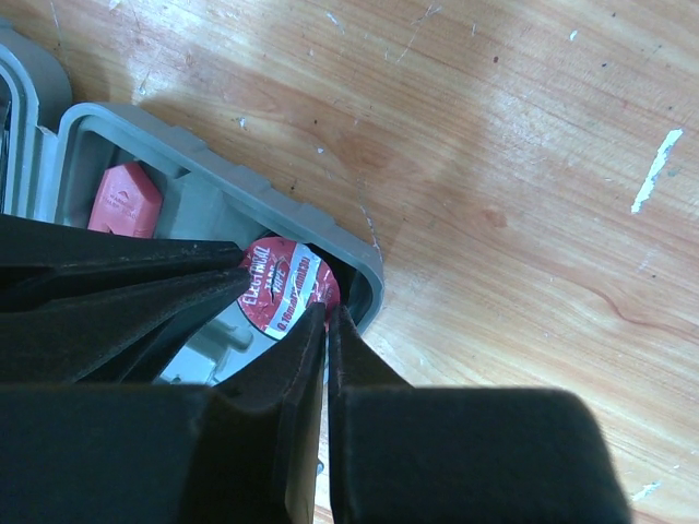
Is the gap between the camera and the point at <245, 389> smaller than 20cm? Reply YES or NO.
YES.
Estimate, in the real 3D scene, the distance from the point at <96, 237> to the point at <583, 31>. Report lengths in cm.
14.0
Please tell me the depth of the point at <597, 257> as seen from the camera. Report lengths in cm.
14.2
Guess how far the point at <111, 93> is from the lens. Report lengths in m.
0.155
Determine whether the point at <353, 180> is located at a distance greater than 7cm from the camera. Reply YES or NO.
YES.
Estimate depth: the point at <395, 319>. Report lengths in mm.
172
